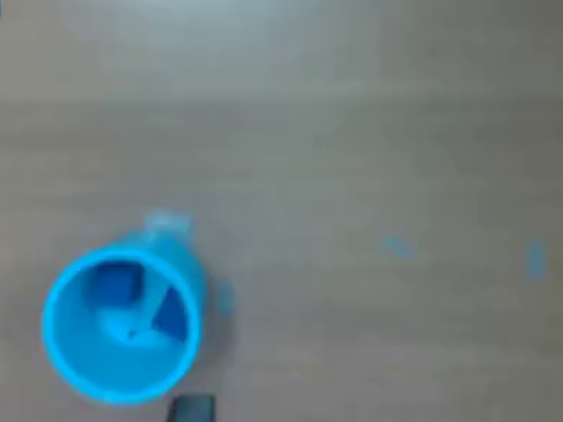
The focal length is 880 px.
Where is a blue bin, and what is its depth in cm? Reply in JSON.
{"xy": [125, 304], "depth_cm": 60.5}
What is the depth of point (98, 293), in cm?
60.2
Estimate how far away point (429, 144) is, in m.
0.588
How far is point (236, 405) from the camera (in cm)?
62.7
